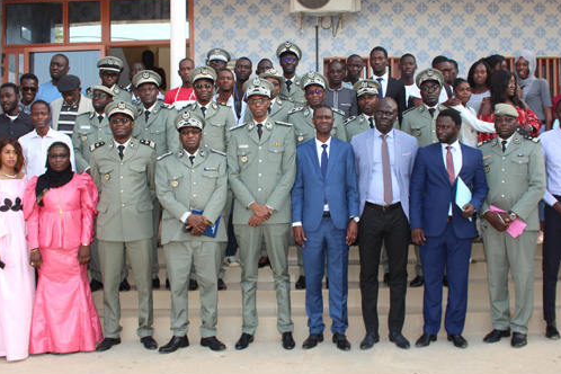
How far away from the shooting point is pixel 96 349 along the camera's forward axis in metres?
5.22

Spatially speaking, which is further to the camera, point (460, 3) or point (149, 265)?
point (460, 3)

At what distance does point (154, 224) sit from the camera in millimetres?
5814

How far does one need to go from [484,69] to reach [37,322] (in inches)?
194

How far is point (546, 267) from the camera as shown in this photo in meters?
5.34

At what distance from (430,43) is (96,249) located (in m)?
5.50

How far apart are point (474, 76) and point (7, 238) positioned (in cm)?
478

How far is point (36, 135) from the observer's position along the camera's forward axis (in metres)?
6.13

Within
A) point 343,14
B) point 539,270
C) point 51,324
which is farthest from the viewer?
point 343,14

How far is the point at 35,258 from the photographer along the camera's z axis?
16.9 ft

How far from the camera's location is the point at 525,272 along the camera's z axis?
204 inches

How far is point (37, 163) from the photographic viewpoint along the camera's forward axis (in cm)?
609

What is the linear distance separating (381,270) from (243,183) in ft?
5.70

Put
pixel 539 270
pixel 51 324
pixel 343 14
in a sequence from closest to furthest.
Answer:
pixel 51 324
pixel 539 270
pixel 343 14

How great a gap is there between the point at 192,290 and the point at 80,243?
118 cm

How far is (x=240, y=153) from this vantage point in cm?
534

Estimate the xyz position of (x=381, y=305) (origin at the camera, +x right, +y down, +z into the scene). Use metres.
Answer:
(0.92, 1.08, 5.75)

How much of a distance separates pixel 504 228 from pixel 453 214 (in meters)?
0.42

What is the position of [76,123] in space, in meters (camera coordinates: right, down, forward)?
(-1.96, -0.61, 6.06)

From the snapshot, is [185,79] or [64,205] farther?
[185,79]

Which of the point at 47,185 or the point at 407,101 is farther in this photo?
the point at 407,101

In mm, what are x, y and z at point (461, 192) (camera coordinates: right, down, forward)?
(1453, 41, 5077)

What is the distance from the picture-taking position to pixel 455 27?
8903 millimetres
